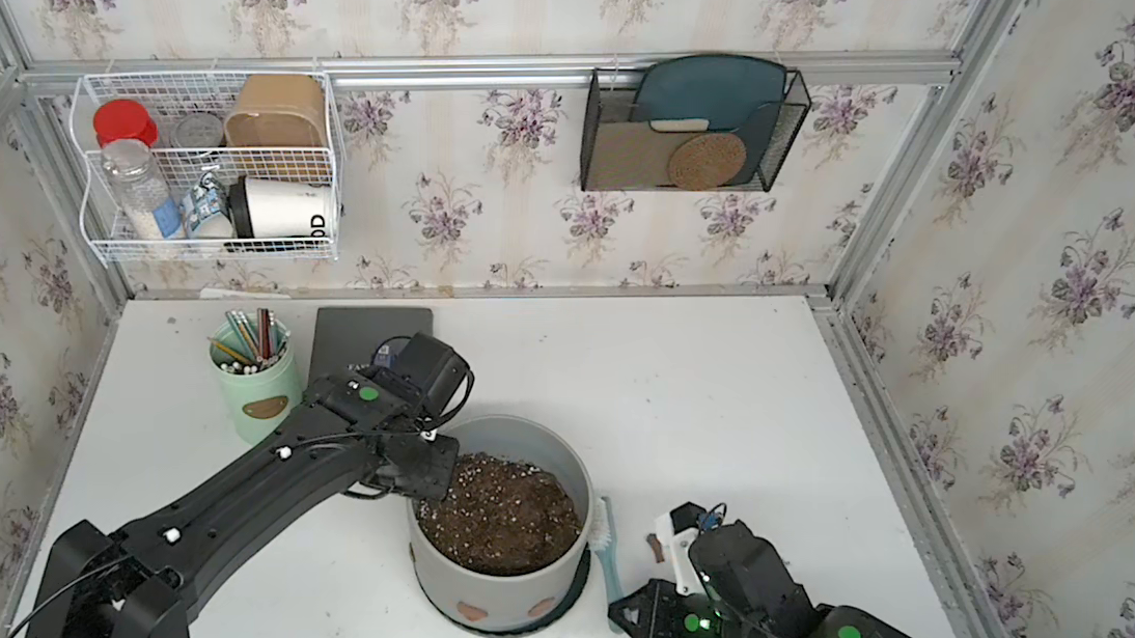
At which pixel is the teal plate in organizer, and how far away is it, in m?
(721, 91), 0.938 m
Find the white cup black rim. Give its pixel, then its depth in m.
(256, 209), 0.949 m
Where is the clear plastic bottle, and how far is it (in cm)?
(133, 171), 85.9 cm
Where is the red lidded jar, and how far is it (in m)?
(121, 117), 0.938 m
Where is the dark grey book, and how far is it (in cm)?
(341, 334), 113.5 cm
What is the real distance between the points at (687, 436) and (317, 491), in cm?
66.0
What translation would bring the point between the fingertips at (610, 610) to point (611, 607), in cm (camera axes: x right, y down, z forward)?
0.0, -0.5, -0.6
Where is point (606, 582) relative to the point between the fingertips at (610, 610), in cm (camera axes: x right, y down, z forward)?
0.1, -2.2, 2.6
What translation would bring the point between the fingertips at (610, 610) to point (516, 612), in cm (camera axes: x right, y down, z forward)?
-9.9, 0.6, 1.2
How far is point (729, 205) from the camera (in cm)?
116.8
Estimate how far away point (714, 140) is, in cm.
96.4
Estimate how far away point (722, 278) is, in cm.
126.5
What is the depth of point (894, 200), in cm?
111.7
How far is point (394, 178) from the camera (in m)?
1.116
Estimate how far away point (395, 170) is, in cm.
111.0
